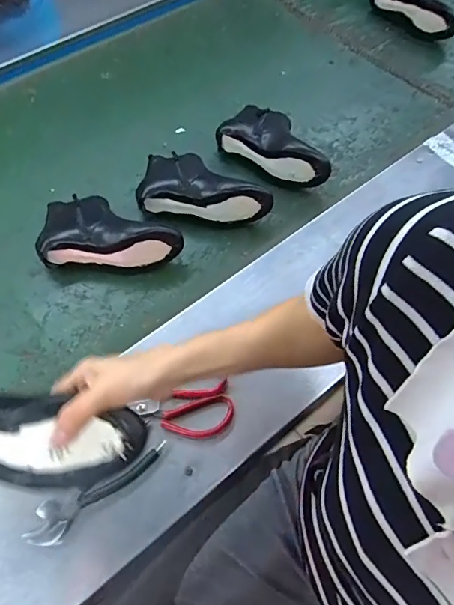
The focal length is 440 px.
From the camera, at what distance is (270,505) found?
575mm

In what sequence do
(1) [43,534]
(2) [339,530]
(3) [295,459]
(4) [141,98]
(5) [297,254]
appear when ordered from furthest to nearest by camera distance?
(4) [141,98]
(5) [297,254]
(3) [295,459]
(1) [43,534]
(2) [339,530]

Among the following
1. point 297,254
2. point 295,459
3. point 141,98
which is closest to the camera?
point 295,459

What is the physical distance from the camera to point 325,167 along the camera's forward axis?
0.794 meters

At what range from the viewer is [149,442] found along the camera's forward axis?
57.9 centimetres

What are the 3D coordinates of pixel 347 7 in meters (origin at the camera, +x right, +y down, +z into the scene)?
(0.305, -0.746, 1.121)

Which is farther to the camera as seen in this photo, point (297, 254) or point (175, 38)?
point (175, 38)

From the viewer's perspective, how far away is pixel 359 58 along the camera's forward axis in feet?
3.445

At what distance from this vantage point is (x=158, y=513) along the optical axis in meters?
0.545

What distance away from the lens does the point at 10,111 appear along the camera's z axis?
3.105 ft

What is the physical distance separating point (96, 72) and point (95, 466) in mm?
956

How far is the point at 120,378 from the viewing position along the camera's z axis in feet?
1.284

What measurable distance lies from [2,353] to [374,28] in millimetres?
1134

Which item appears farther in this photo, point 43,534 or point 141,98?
point 141,98

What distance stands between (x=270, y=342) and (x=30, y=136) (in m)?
0.763

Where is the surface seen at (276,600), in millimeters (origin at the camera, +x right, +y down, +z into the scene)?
(61, 374, 548)

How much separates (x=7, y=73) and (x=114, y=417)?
947 mm

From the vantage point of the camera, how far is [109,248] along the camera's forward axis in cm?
71.3

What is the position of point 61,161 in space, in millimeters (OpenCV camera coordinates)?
(-327, -279, 866)

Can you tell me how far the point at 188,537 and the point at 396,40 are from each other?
1.164 meters

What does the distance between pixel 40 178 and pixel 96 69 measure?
35.7cm

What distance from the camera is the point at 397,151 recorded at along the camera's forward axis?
0.875 meters
